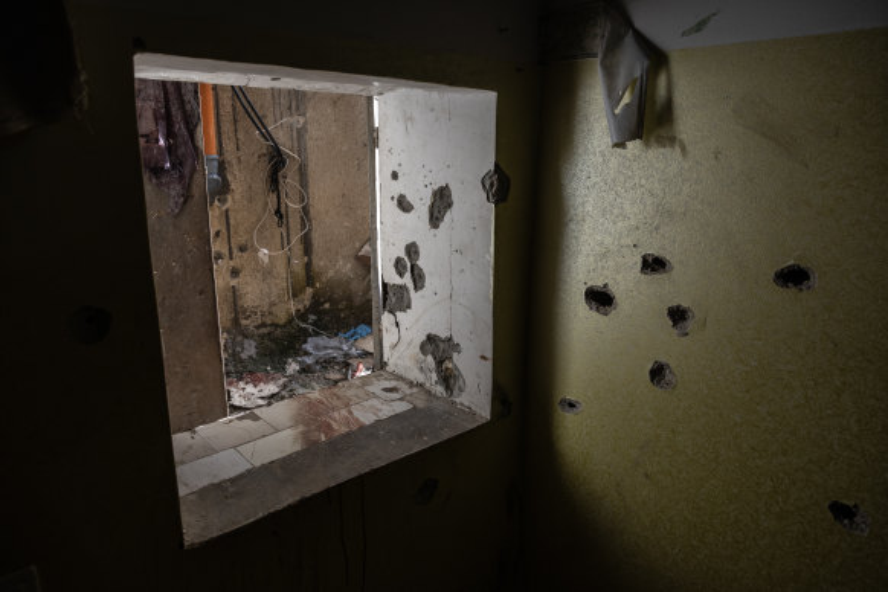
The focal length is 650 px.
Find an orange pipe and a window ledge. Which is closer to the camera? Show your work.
Orange pipe: at (208, 119), depth ≈ 324.8 cm
Window ledge: at (322, 458), depth ≈ 169.0 cm
Comparison: 169.0 < 324.8
Answer: window ledge
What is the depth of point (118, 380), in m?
1.266
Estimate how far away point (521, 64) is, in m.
1.744
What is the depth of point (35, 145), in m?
1.141
